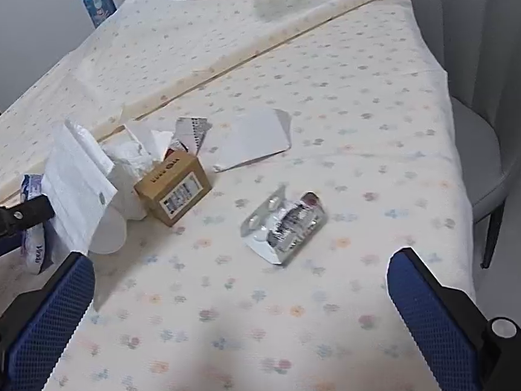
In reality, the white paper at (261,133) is 60 millimeters wide.
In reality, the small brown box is 49 millimeters wide.
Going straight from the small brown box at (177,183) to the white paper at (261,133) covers 84 millimeters.
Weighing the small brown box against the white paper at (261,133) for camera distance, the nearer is the small brown box.
